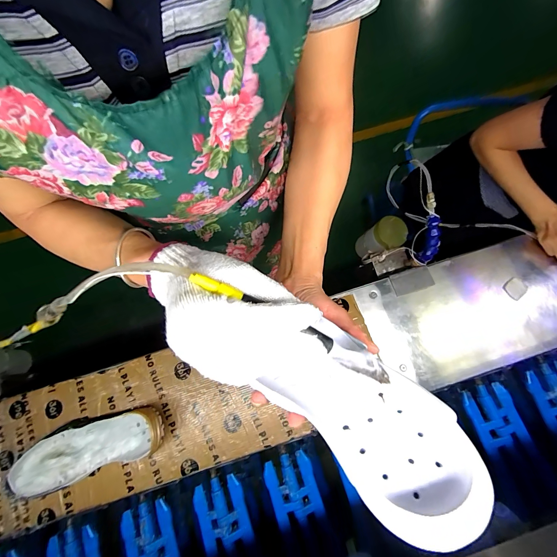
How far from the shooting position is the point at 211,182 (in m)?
0.225

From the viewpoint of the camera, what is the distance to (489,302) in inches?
23.88

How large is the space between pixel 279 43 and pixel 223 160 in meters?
0.086

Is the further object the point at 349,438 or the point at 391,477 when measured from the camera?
the point at 349,438

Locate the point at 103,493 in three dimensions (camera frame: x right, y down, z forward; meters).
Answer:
(-0.322, 0.395, 0.530)

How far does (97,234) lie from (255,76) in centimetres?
20.8

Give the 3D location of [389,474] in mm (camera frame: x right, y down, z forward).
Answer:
(74, 130, 193)

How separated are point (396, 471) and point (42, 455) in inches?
24.55

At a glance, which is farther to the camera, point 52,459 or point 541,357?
point 541,357

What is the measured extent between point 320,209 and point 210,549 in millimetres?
642

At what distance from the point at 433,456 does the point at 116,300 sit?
145.2 centimetres

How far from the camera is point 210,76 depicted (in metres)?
0.165

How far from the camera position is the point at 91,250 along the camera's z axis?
291mm

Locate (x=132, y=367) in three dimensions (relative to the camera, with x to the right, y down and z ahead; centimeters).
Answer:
(-29.9, 18.2, 58.8)

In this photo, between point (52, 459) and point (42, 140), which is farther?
point (52, 459)

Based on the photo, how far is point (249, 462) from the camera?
745 mm

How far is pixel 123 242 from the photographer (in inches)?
10.94

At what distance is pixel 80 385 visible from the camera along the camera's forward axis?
23.03 inches

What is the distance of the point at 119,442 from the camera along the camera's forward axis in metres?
0.517

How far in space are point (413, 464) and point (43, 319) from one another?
42.2 cm

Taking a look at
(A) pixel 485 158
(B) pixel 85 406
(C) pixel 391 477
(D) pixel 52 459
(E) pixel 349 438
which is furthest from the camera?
(A) pixel 485 158

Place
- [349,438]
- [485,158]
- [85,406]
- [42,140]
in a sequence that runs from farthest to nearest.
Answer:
[485,158]
[85,406]
[349,438]
[42,140]

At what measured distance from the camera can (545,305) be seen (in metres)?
0.601
